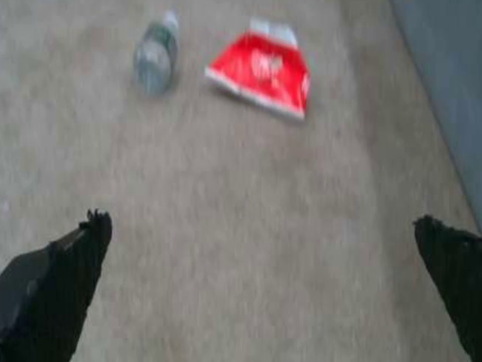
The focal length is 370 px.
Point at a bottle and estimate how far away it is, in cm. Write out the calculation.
Position in the image: (156, 51)
Edge pixels: (136, 51), (177, 54)
Apparent span = √((177 - 136)² + (54 - 51)²) = 41 px
Actual span ≈ 6.6 cm
Depth = focal length · actual span / apparent span = 370 · 6.6 / 41 = 59.6 cm
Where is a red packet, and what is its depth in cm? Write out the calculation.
Position in the image: (263, 69)
Edge pixels: (229, 45), (309, 82)
Apparent span = √((309 - 229)² + (82 - 45)²) = 88 px
Actual span ≈ 13.6 cm
Depth = focal length · actual span / apparent span = 370 · 13.6 / 88 = 57.2 cm
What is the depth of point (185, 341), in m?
0.341
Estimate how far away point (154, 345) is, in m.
0.336
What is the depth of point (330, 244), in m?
0.422
